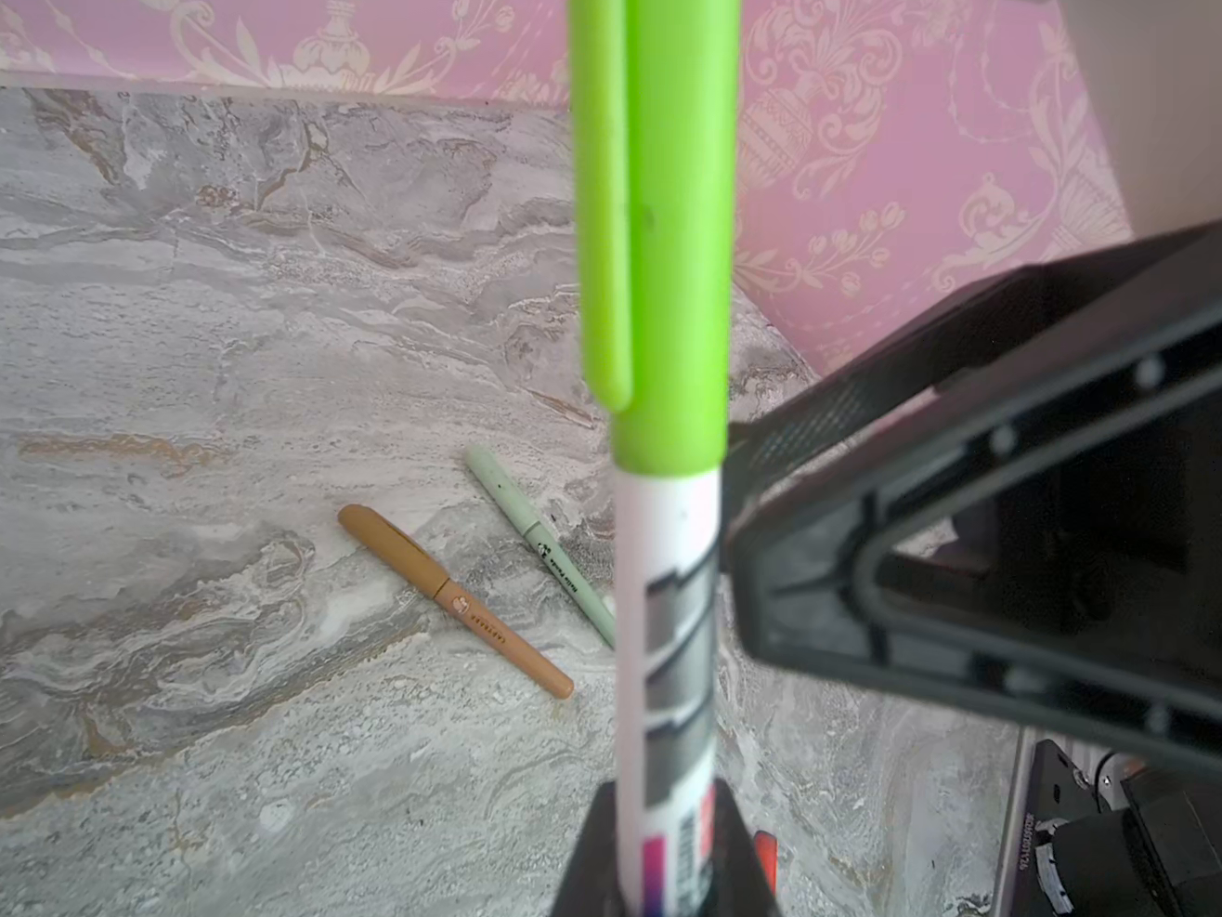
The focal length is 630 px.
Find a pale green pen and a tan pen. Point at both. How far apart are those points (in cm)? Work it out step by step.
Pale green pen: at (479, 457), depth ≈ 36.1 cm
Tan pen: at (361, 519), depth ≈ 30.0 cm
Offset in the image plane ≈ 4.7 cm
Depth offset = 36.1 − 30.0 = 6.1 cm
Distance = √(offset in the image plane² + depth offset²) = √(4.7² + 6.1²) = 7.7 cm
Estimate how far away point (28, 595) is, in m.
0.230
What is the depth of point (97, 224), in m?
0.327
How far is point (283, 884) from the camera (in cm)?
22.2
